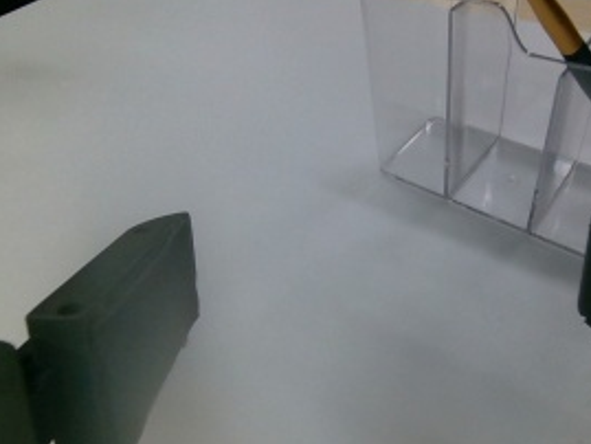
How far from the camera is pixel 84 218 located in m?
0.270

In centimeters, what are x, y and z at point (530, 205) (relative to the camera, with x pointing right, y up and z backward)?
(9.8, 0.7, -19.0)

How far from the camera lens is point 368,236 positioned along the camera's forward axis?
0.221 m

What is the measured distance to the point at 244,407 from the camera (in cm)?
17.8

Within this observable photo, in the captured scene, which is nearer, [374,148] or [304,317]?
[304,317]

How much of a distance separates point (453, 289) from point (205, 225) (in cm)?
12.7

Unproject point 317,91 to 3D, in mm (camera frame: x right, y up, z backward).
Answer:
(15, 87, -316)

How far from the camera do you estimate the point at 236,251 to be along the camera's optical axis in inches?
9.11

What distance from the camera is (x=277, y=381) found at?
0.597ft

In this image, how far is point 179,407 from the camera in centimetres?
18.4

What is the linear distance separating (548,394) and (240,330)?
0.386 feet

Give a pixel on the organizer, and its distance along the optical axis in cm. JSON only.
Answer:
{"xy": [561, 108], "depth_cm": 15.2}

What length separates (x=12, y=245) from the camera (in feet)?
0.877

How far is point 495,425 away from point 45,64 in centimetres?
43.8

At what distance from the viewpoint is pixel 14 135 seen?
35.0 centimetres

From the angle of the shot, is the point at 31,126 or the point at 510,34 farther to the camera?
the point at 31,126

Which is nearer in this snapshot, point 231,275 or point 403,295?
point 403,295
